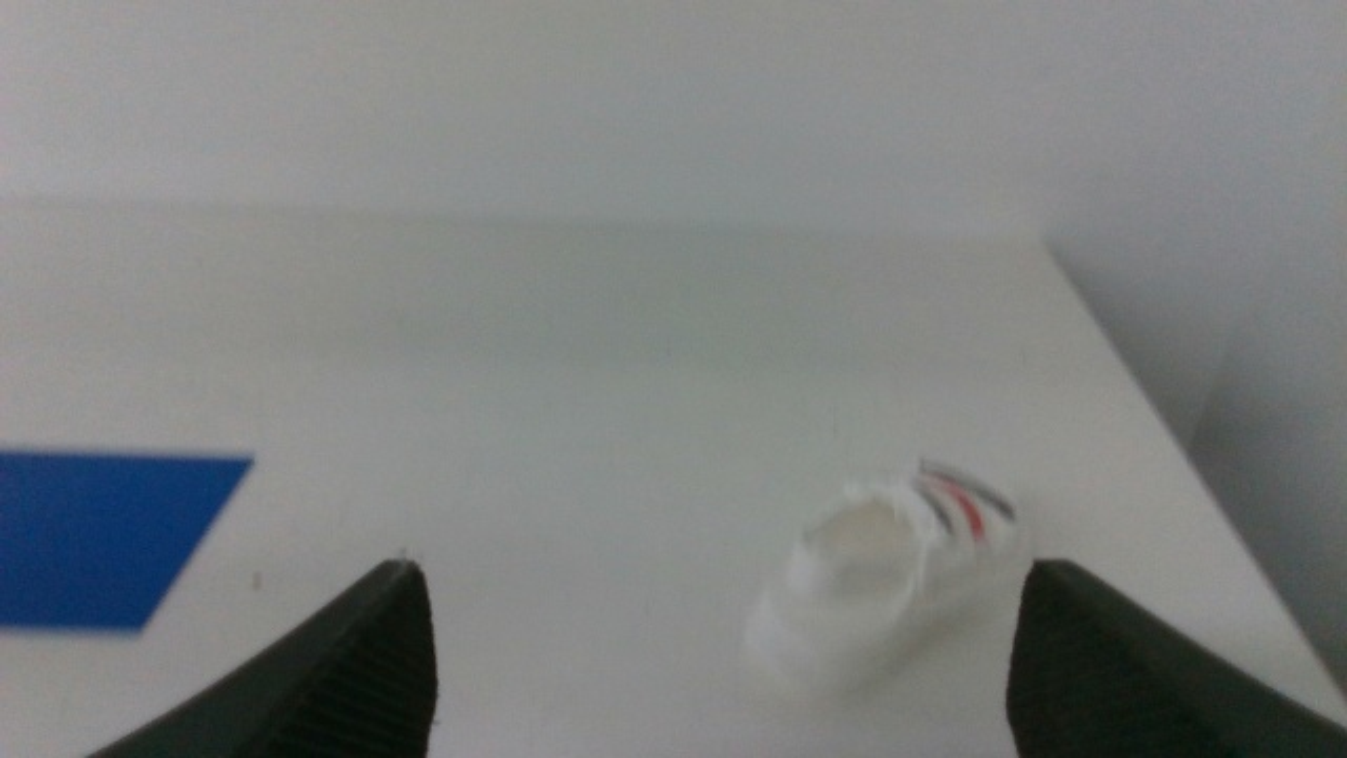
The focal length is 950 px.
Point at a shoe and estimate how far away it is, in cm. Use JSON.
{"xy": [889, 580], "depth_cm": 29.9}
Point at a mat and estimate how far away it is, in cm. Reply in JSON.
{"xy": [106, 535], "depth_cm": 35.7}
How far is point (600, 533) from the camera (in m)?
0.365
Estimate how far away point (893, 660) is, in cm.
30.7
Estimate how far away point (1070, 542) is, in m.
0.371
